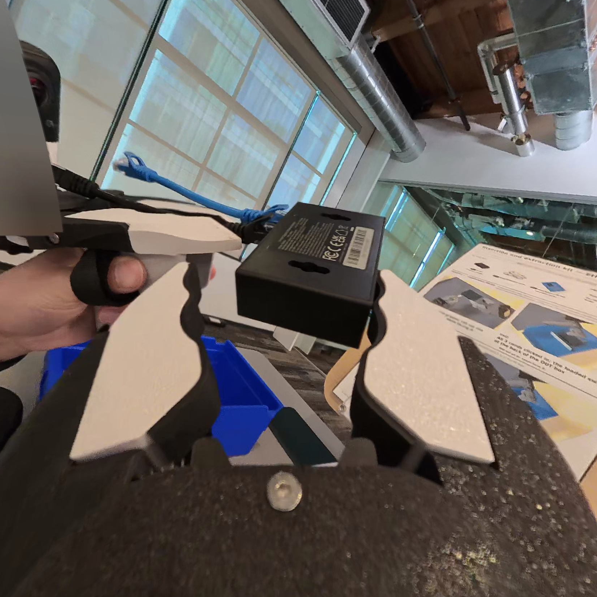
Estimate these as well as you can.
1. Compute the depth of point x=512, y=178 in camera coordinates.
About 2.59 metres.
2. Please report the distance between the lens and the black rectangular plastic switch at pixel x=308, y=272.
About 0.12 metres.
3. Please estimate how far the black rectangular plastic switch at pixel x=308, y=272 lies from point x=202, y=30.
About 3.25 metres.
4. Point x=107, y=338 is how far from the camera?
About 0.08 metres.
